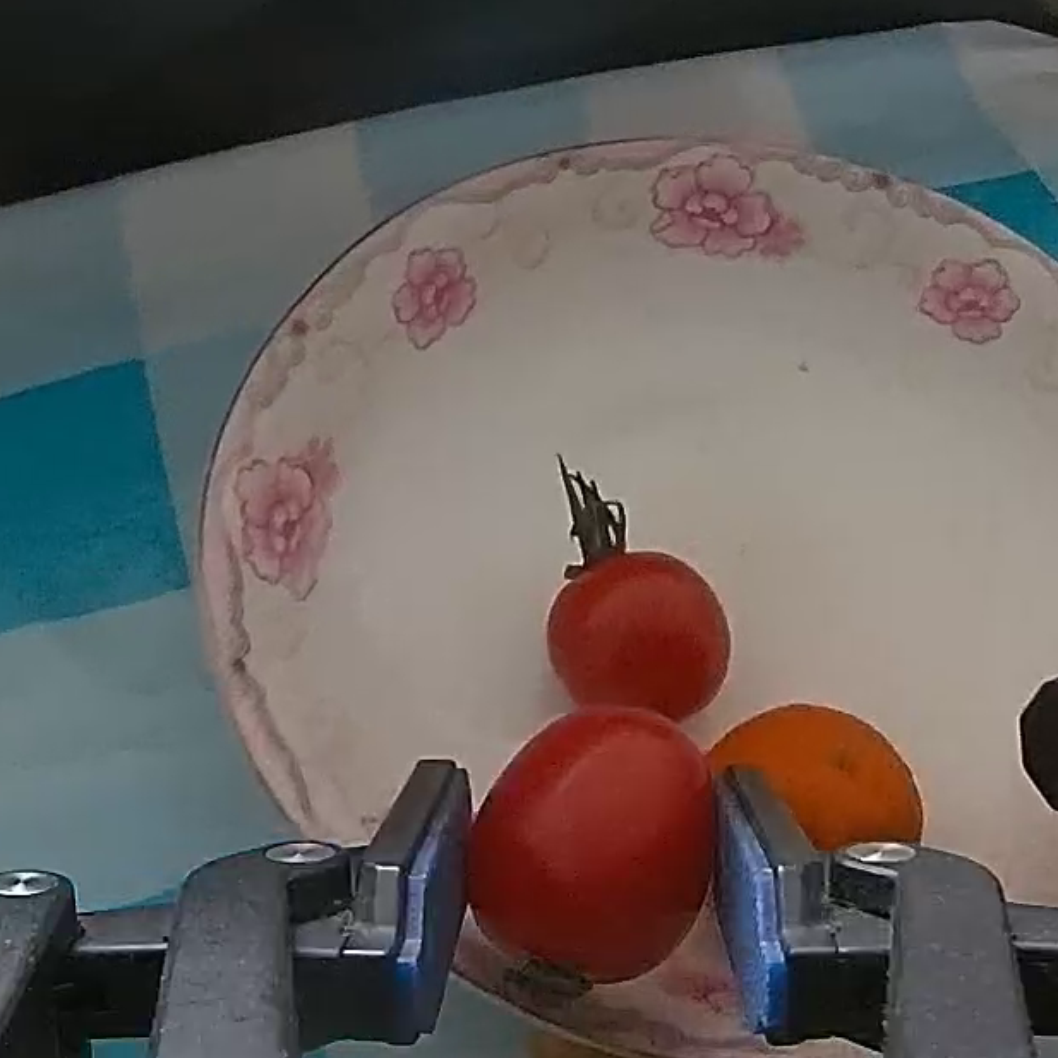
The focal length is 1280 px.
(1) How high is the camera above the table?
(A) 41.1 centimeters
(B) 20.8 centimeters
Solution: (B)
